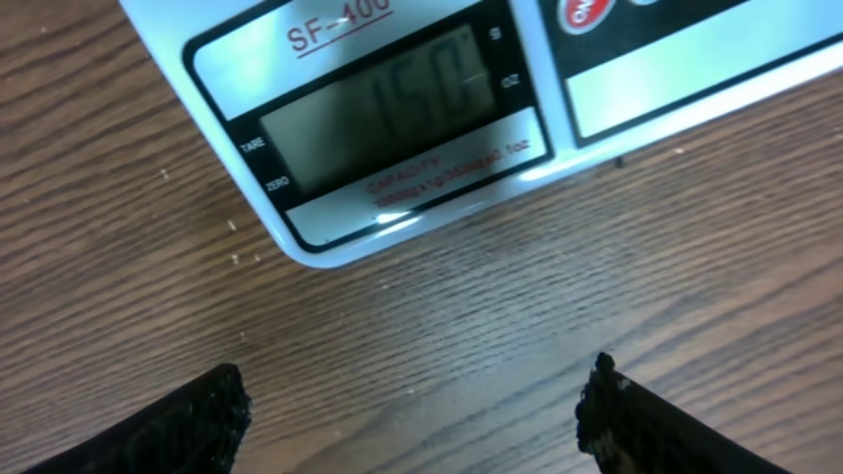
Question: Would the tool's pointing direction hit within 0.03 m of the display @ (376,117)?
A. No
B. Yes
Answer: A. No

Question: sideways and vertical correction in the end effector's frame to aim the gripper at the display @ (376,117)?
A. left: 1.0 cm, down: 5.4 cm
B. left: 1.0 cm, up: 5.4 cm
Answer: B. left: 1.0 cm, up: 5.4 cm

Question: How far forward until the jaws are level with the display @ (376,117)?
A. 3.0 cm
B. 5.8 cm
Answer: A. 3.0 cm

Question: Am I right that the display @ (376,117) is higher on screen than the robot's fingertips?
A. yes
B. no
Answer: A. yes

